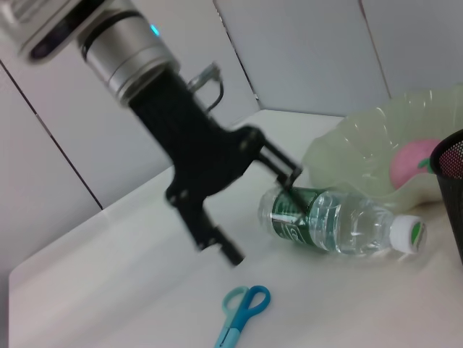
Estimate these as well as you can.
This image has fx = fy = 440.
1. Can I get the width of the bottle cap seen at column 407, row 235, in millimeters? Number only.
30
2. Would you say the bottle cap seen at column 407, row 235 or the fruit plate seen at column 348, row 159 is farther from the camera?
fruit plate
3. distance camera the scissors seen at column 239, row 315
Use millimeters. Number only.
421
